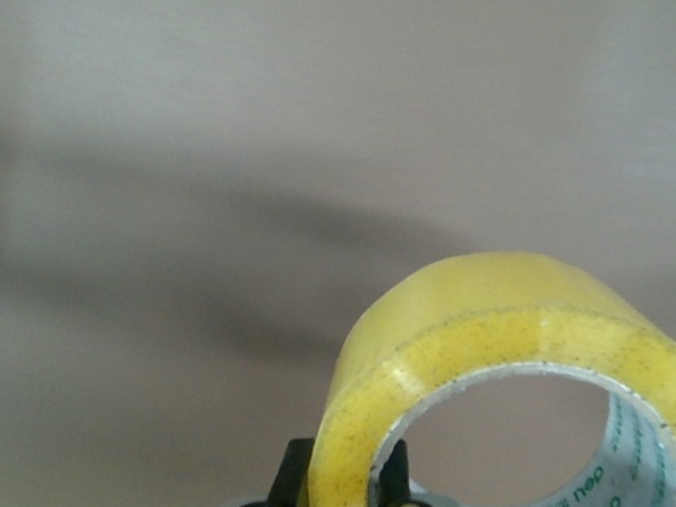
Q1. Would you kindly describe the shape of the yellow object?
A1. A ring, or hollow cylinder

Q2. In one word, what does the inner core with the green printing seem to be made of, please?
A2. Cardboard

Q3. Straight-line distance, the spot at x=47, y=472 to the tape at x=537, y=351? Report lengths in cm. Number only.
A3. 48.8

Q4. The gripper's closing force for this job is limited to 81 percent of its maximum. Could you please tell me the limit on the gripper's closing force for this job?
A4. 81 percent of maximum

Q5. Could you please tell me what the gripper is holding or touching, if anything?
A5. The gripper is holding a roll of yellow tape.

